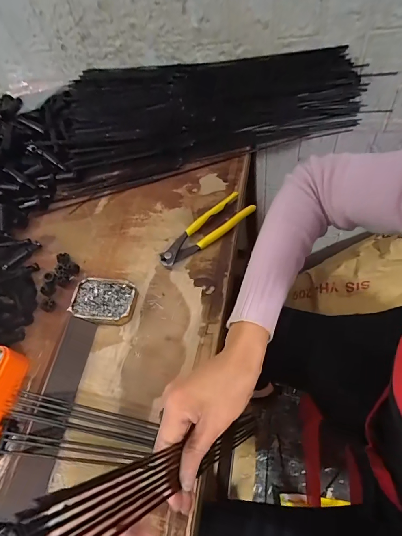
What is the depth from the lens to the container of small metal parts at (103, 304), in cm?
45.7
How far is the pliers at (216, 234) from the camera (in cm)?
49.3
